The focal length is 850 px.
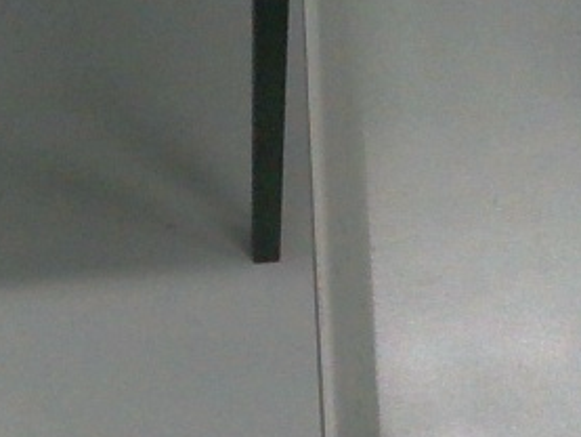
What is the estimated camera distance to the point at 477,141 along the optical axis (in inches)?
4.93

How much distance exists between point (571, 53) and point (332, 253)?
48 mm

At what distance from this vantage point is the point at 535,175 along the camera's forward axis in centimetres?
12.2

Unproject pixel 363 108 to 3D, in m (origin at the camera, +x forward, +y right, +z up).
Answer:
(0.139, 0.012, 0.017)

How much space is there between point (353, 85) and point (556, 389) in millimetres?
60

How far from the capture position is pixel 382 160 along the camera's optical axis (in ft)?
0.44

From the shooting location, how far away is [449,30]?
0.448 ft

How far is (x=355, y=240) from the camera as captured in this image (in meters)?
0.13

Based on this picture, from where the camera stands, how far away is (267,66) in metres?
0.92

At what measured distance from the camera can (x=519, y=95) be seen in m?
0.13

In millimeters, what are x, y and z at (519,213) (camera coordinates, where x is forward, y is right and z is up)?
(118, 31, 1)

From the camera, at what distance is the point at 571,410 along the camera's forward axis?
0.10 metres

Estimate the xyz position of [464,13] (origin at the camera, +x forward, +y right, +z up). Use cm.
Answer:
(13.8, 2.7, 3.2)

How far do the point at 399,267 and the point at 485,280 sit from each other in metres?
0.01

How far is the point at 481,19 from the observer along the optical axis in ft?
0.45
